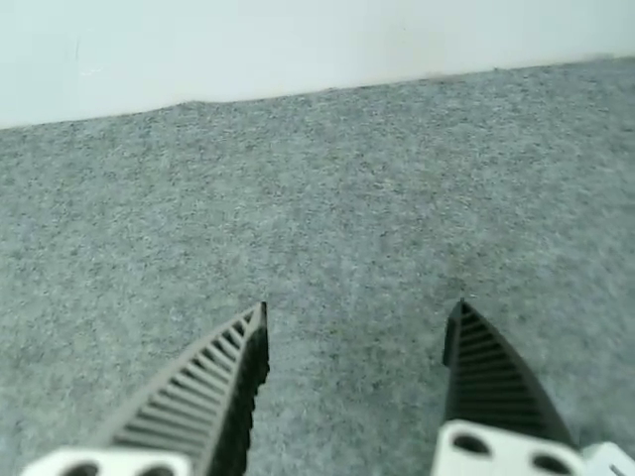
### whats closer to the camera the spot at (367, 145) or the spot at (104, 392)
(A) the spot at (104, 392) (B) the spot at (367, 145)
A

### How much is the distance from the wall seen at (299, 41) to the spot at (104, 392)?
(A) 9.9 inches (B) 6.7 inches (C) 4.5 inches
A

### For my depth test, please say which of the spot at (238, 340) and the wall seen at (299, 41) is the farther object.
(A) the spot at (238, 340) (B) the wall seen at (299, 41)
B

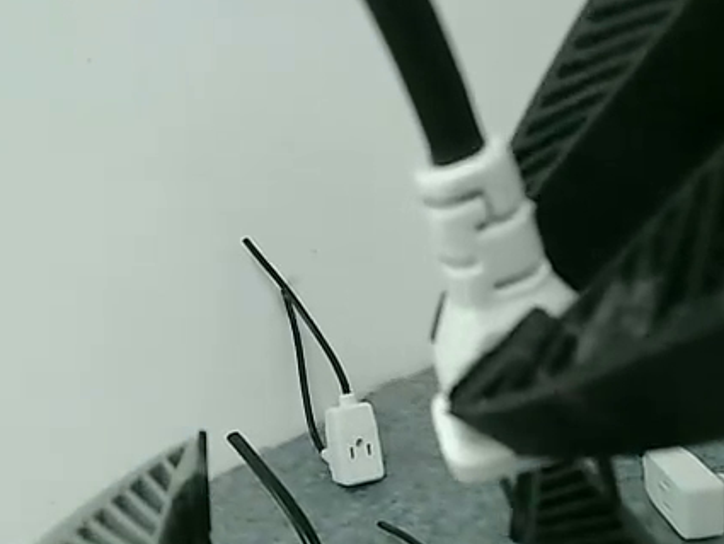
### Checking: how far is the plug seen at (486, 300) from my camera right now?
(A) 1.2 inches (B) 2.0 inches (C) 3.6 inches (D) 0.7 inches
C

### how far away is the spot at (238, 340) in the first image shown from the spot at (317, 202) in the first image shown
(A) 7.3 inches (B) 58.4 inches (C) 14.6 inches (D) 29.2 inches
A

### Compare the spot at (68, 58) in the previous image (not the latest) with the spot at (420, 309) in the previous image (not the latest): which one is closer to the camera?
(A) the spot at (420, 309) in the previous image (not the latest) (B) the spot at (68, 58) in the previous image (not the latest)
A

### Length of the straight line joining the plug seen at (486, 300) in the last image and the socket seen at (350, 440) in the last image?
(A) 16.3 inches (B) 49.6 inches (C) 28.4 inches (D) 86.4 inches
A

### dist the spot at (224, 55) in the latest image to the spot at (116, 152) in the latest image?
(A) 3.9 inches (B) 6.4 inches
A

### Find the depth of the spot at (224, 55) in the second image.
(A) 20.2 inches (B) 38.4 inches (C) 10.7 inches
A

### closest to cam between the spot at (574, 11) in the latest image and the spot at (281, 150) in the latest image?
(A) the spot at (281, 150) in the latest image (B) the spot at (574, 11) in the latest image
A

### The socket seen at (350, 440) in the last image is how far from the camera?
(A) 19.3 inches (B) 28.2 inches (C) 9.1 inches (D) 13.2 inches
A

